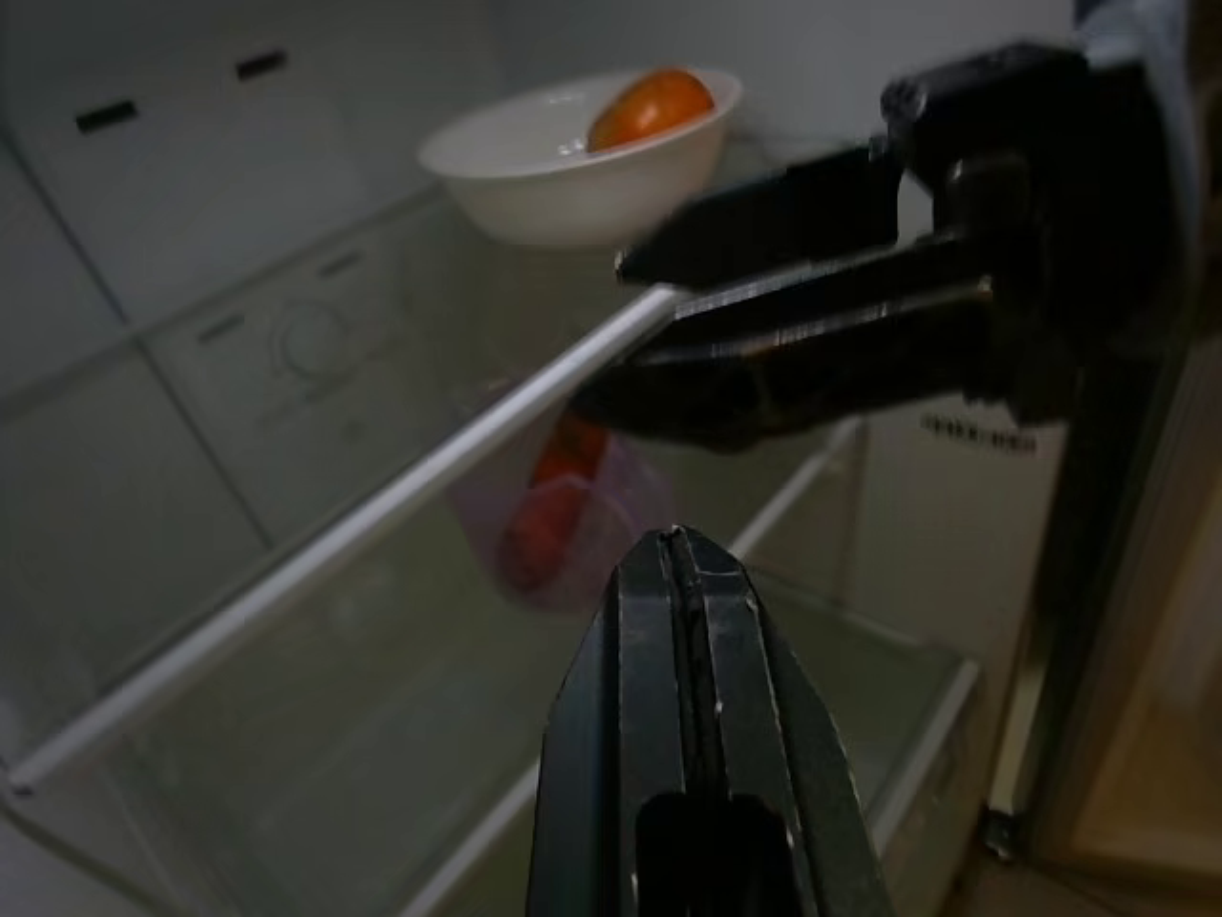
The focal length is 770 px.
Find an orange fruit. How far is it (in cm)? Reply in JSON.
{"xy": [650, 104], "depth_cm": 37.7}
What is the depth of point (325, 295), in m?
0.504
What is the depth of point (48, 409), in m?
0.417
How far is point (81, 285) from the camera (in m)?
0.419
